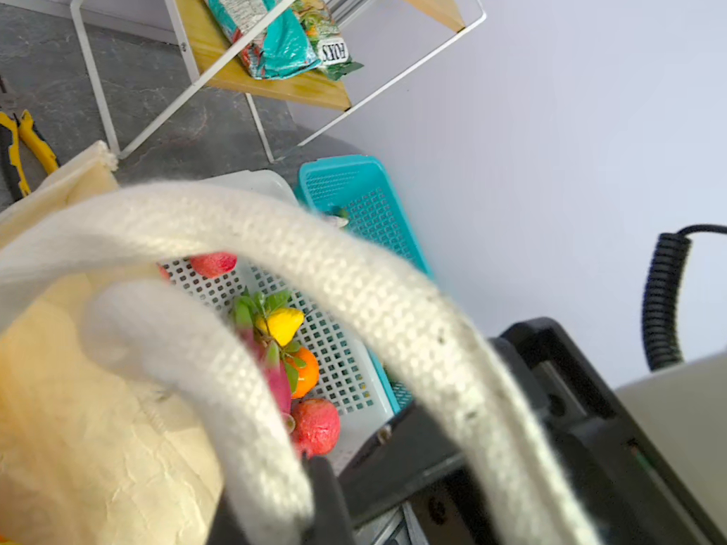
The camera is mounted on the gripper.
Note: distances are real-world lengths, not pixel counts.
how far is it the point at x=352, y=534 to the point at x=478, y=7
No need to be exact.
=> ~0.62 metres.
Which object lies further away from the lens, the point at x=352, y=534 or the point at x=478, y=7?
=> The point at x=478, y=7.
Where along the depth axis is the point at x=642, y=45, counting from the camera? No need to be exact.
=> ~0.67 metres.
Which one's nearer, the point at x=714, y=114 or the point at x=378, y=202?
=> The point at x=714, y=114.
